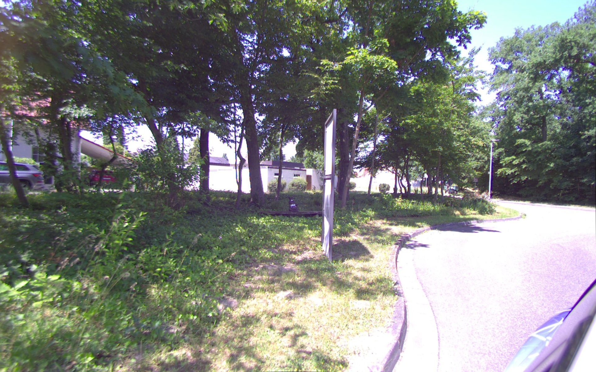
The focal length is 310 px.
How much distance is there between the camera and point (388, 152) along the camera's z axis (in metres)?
21.9

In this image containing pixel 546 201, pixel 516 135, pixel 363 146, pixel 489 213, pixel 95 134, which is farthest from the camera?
pixel 516 135

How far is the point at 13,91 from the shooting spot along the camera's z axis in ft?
23.6

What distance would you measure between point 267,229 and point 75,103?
5.07m

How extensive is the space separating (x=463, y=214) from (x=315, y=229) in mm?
9414

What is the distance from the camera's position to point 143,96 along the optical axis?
445cm

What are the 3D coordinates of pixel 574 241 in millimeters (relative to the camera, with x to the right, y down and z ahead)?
(7889, 1602, 8667)

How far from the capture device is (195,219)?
8.45 meters

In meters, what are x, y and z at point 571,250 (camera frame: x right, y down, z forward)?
(6.56, 1.54, 7.30)

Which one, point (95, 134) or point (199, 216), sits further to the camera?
point (95, 134)

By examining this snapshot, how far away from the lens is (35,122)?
25.4ft

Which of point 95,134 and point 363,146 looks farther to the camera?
point 363,146

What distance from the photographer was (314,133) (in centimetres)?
2177

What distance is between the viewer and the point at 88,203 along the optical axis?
4.09 meters

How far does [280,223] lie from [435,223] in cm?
657

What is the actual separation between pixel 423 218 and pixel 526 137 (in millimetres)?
32308

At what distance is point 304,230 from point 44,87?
268 inches

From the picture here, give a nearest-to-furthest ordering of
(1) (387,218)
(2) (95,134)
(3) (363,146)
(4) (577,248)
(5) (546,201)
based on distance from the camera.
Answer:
(4) (577,248)
(2) (95,134)
(1) (387,218)
(3) (363,146)
(5) (546,201)

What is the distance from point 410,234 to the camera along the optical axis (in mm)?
8618

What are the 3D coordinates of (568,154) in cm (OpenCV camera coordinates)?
(2453, -237, 2754)

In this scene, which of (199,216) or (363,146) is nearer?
(199,216)

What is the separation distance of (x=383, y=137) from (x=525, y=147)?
1598cm

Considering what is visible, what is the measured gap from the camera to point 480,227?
441 inches
